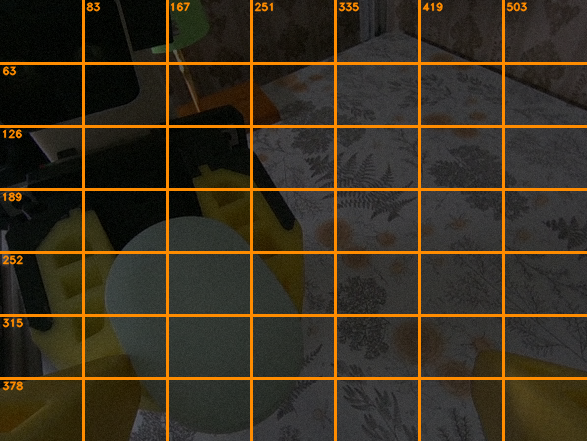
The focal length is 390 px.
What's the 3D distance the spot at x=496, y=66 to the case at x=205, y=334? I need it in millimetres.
~677 millimetres
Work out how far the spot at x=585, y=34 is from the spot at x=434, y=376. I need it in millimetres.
~472 millimetres
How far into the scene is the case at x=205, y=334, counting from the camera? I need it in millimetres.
~90 millimetres
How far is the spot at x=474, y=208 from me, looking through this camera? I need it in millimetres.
~418 millimetres
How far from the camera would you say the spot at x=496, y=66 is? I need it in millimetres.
~604 millimetres
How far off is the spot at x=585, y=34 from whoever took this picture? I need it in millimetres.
~474 millimetres
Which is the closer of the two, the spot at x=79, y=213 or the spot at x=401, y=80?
the spot at x=79, y=213
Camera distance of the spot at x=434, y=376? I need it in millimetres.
~309 millimetres
